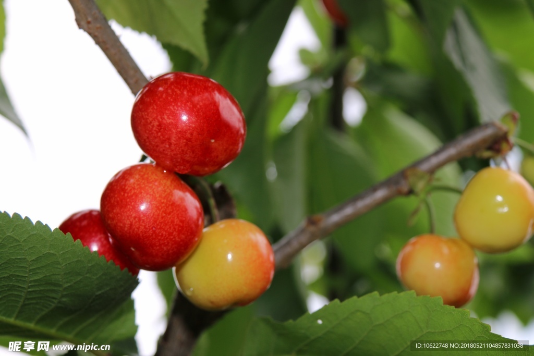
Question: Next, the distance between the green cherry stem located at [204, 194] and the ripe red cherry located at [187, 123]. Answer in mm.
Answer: 24 millimeters

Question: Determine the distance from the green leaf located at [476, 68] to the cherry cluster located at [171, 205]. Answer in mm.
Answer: 114 millimeters

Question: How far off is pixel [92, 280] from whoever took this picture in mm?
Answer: 163 millimeters

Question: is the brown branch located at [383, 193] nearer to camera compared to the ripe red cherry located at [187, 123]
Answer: no

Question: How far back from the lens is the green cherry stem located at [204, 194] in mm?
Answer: 180 millimeters

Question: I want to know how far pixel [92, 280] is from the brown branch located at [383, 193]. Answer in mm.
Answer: 79 millimeters

